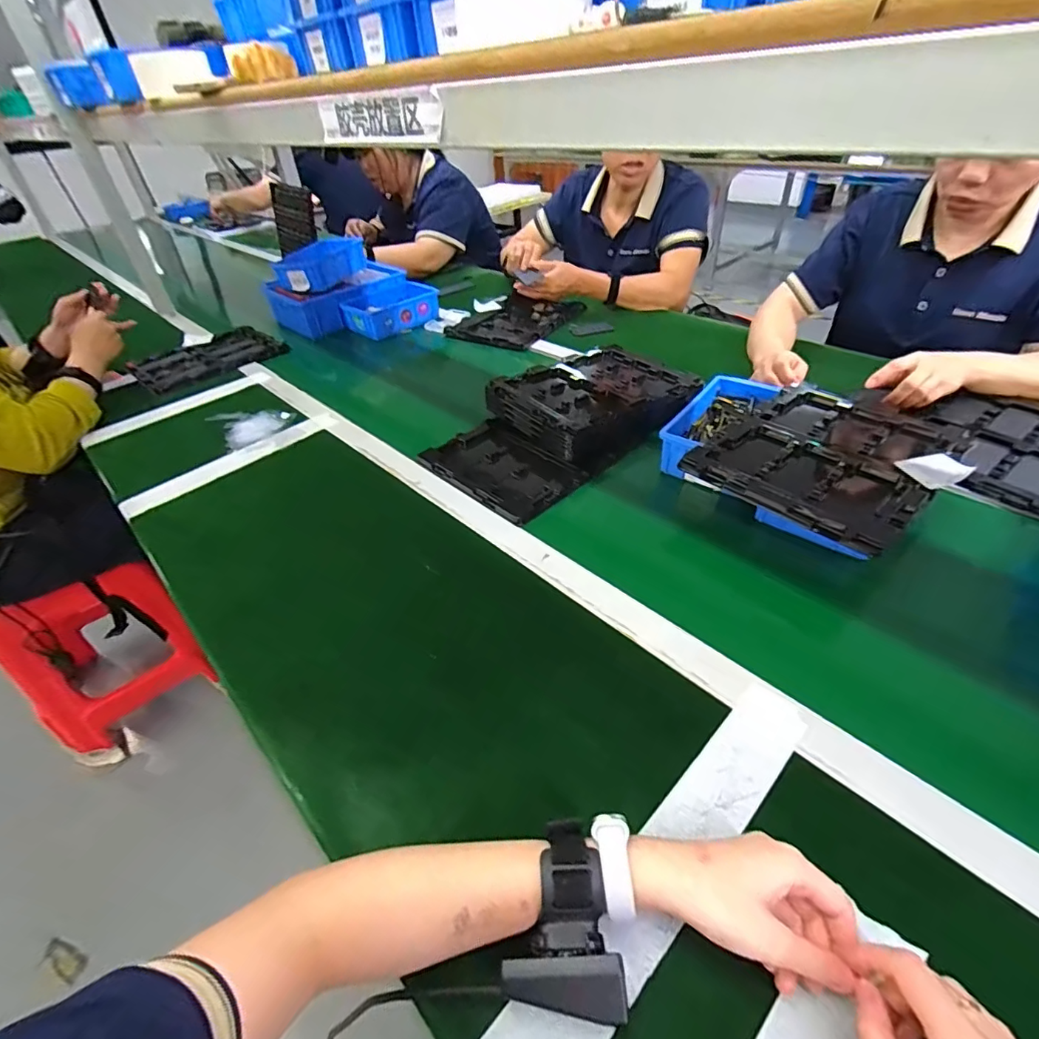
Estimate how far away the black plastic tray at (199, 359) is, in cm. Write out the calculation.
Edge pixels: (137, 382), (273, 336)
Physical span ≈ 30.8 cm
Apparent span = sqrt((273 - 137)^2 + (382 - 336)^2) = 144 px
Focal length ≈ 510 px
Distance from the camera = focal length * physical span / apparent span = 510 * 30.8 / 144 = 109.1 cm
